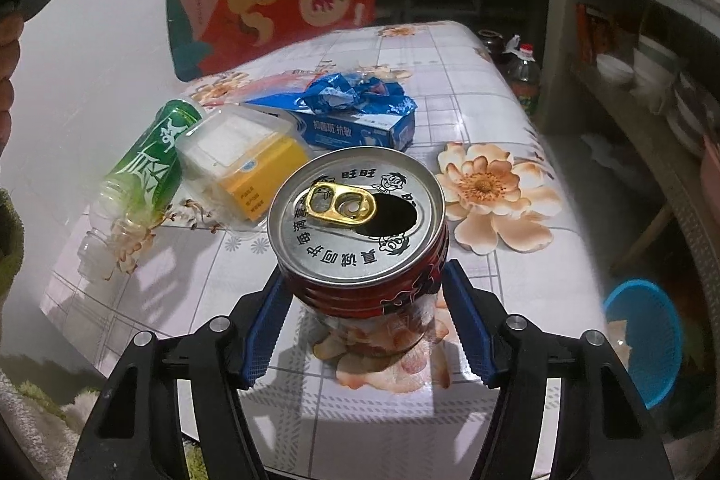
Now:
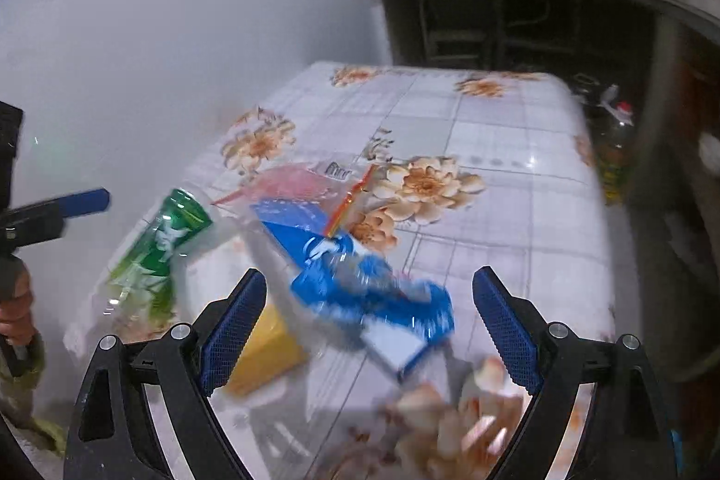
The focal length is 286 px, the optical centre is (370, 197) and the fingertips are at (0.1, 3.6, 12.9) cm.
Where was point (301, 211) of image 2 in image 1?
[286, 90]
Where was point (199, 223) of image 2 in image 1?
[195, 121]
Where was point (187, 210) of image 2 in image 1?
[184, 111]
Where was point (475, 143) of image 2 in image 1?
[398, 57]
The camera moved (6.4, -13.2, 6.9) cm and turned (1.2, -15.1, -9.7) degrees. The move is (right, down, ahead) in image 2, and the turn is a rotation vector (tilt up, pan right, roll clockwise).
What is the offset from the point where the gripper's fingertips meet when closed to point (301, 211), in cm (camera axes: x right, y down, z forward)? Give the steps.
Same point in image 1: (286, 90)
Lens distortion: too large to triangulate
Estimated depth ~ 23.7 cm
Right of the camera ~ -5.9 cm
Down from the camera ~ 1.2 cm
Offset = (right, down, depth) - fingertips = (-5.9, 1.2, 23.7) - (0.1, 3.6, 12.9) = (-6.0, -2.4, 10.8) cm
Between the fingers? no
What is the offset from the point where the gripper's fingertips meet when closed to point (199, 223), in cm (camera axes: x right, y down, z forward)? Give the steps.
Same point in image 1: (195, 121)
Lens distortion: too large to triangulate
Estimated depth ~ 24.4 cm
Right of the camera ~ -16.9 cm
Down from the camera ~ 2.5 cm
Offset = (right, down, depth) - fingertips = (-16.9, 2.5, 24.4) - (0.1, 3.6, 12.9) = (-17.0, -1.1, 11.5) cm
Between the fingers? no
